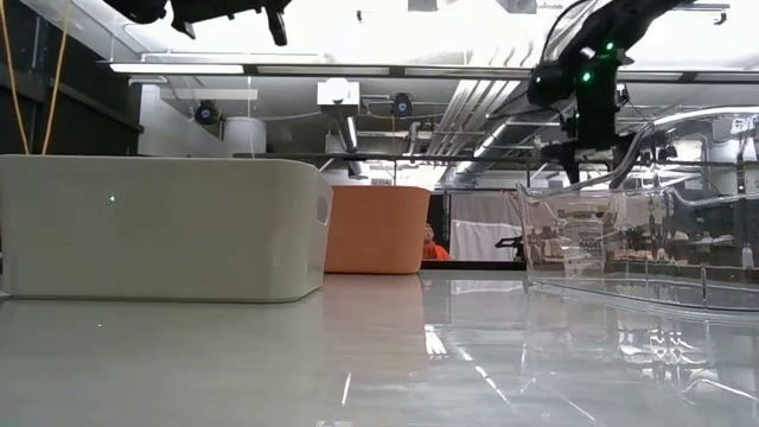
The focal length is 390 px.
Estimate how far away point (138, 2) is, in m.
0.492
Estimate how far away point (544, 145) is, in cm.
62.6
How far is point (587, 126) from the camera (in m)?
0.599
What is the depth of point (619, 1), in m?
0.546
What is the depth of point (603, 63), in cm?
55.9
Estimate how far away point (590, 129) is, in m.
0.599
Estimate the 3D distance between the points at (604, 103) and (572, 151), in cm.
8.0
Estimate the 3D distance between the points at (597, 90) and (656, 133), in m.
0.115
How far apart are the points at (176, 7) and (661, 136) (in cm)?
73.0
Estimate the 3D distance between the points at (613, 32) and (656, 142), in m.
0.178
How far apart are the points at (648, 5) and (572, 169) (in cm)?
23.8
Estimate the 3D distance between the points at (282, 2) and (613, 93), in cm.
50.6
